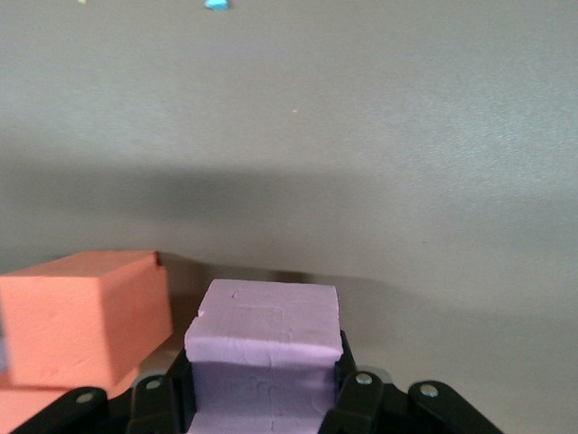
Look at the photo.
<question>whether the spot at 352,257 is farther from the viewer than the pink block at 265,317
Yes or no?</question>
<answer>yes</answer>
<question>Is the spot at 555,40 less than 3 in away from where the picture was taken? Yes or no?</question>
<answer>no</answer>
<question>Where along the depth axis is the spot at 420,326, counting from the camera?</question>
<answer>about 8.3 in</answer>
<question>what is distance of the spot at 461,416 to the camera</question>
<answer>about 3.7 in</answer>
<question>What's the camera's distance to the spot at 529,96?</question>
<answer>about 7.2 in</answer>
